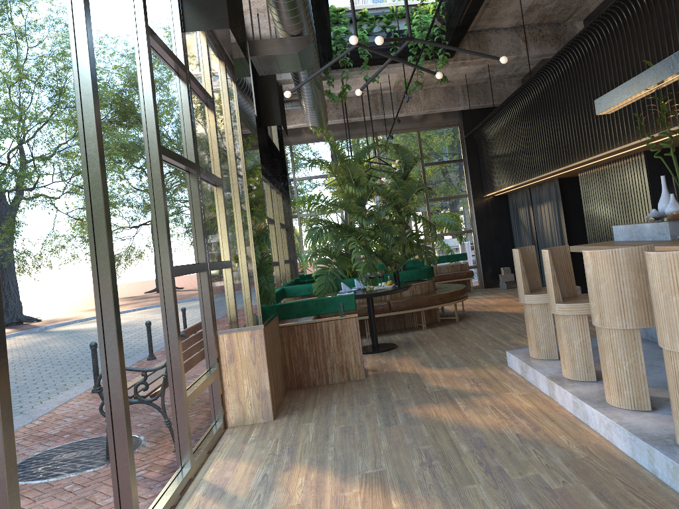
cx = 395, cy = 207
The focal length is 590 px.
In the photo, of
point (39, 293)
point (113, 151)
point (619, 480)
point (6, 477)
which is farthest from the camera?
point (113, 151)

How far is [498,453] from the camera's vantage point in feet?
11.4

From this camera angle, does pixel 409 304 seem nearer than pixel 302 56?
No

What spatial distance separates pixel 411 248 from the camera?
10.2 meters

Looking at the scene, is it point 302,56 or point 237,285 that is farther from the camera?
point 302,56

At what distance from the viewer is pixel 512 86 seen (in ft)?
41.9

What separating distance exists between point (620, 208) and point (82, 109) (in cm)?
683

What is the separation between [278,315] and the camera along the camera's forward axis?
5850 mm

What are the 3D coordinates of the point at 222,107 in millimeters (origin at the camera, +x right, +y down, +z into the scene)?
(-1447, -833, 4912)

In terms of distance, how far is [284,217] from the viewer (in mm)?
8843

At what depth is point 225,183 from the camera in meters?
4.87

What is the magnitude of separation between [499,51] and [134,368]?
25.1 ft

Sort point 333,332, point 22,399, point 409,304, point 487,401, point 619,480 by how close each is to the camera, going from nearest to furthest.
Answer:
point 22,399
point 619,480
point 487,401
point 333,332
point 409,304

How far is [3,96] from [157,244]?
1.71 metres

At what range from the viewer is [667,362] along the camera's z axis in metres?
2.92

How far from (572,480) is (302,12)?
4424 mm

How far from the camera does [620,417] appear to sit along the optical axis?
3.42m

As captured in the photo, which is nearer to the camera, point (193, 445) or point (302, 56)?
point (193, 445)

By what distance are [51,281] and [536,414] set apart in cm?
316

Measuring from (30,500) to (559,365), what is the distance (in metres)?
3.81

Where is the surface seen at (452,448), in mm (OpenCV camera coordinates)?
(357, 1502, 3668)

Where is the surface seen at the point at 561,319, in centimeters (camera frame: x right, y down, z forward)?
(123, 83, 438)

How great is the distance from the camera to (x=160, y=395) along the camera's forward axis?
349cm
